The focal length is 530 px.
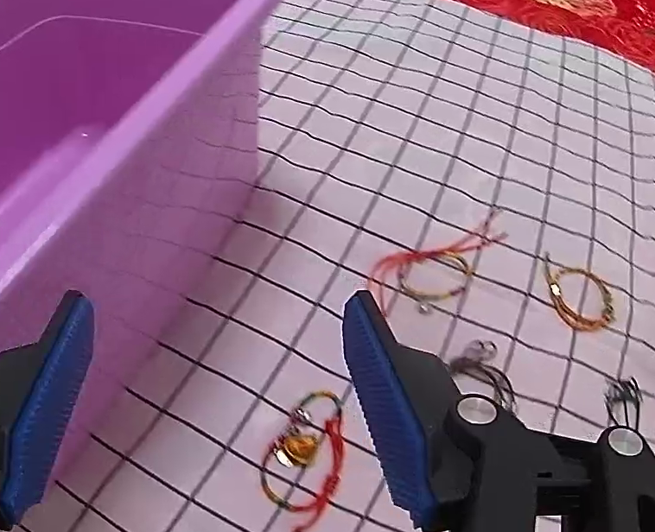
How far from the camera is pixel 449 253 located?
402 mm

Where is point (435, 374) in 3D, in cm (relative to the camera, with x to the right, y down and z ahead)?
(2.0, 2.0, 9.7)

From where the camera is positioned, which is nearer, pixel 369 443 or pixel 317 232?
pixel 369 443

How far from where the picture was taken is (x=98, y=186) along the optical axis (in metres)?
0.176

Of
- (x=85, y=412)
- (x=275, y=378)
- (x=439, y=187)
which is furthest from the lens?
(x=439, y=187)

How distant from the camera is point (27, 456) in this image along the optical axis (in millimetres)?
69

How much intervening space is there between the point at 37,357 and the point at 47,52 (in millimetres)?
402

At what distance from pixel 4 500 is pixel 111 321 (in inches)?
8.20

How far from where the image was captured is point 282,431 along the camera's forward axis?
31.7 cm

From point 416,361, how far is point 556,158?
452 mm

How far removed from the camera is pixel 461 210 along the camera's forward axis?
0.432 metres

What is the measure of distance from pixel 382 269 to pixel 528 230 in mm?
135

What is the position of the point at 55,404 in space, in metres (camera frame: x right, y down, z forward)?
(-0.047, 0.027, 0.085)

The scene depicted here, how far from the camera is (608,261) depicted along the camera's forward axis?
16.16 inches

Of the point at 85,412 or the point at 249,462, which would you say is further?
the point at 249,462

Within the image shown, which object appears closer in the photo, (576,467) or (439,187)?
(576,467)

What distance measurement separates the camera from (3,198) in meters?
0.396

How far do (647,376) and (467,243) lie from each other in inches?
7.31

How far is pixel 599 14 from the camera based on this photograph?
0.701 meters

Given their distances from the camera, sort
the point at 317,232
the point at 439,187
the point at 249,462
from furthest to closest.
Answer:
the point at 439,187
the point at 317,232
the point at 249,462

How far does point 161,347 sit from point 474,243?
248 millimetres

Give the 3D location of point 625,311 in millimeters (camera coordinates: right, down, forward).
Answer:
(244, 45, 383)

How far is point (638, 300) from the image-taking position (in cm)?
38.9
